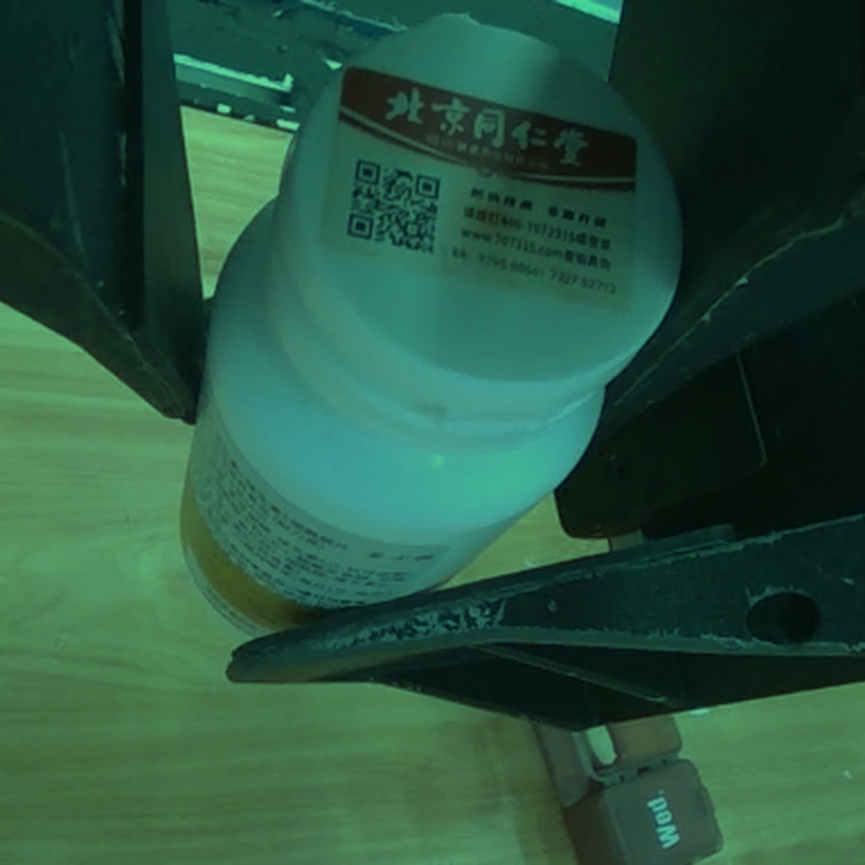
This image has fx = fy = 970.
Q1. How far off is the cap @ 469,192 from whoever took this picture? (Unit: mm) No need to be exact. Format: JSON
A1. {"estimate_mm": 89}

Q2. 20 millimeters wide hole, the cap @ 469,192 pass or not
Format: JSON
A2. {"estimate": false}

